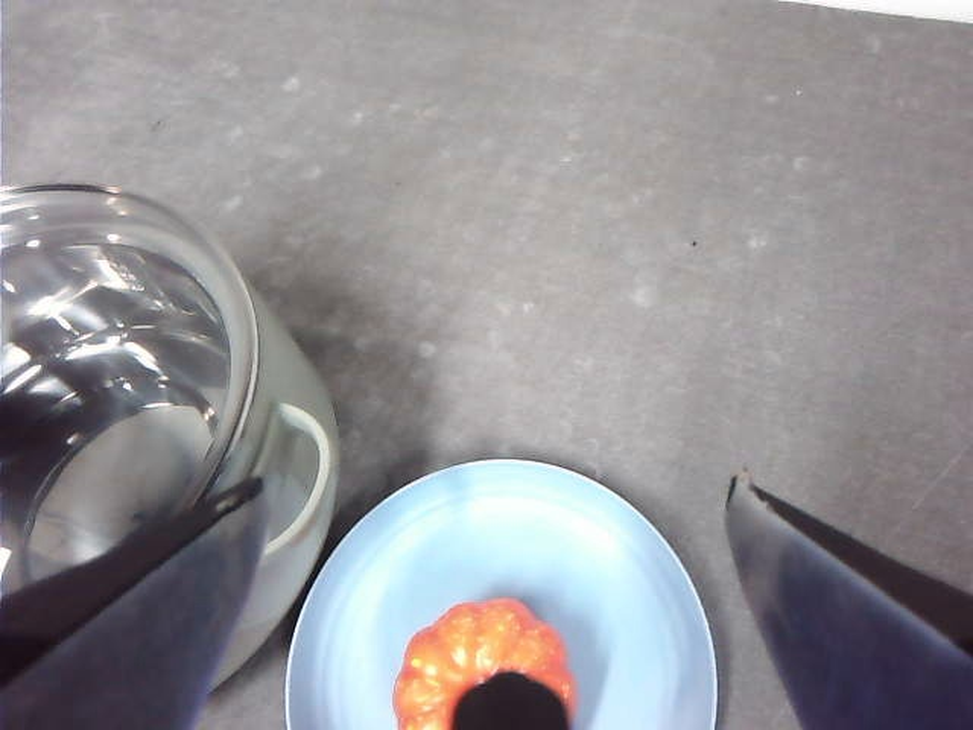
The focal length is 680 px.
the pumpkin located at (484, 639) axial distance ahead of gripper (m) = 0.117
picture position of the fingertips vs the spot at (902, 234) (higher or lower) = lower
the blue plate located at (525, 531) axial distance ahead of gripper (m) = 0.199
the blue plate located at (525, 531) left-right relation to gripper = right
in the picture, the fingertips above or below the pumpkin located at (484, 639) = above
